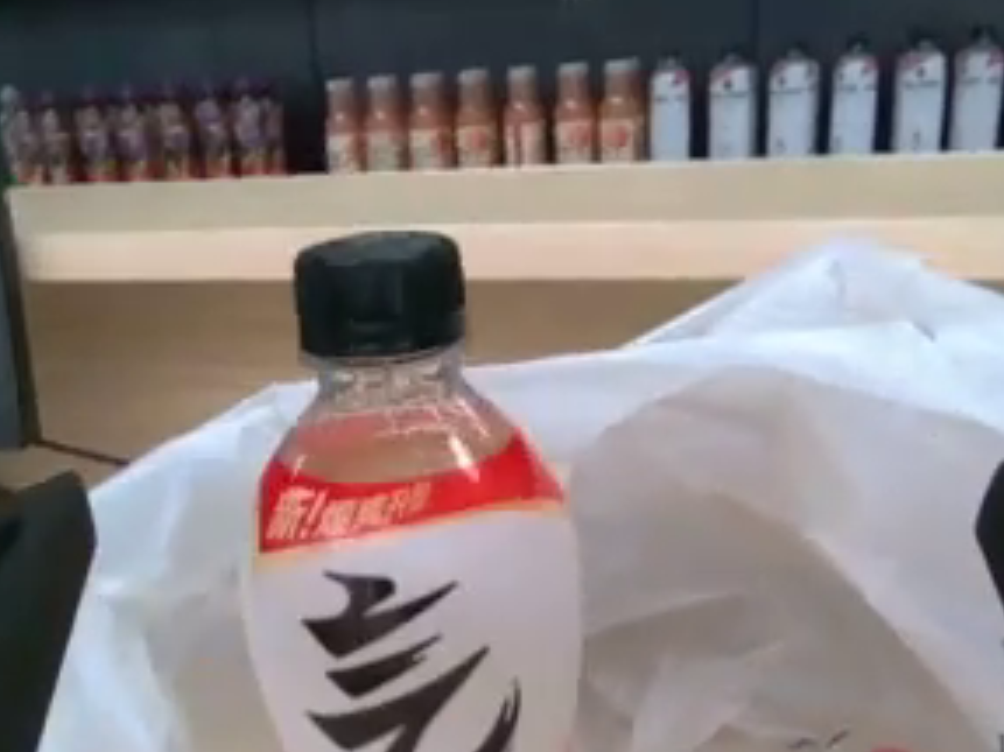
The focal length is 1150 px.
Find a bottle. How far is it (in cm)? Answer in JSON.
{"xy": [414, 571], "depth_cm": 19.9}
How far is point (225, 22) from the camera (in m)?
1.870
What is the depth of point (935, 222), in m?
0.348
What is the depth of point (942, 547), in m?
0.309
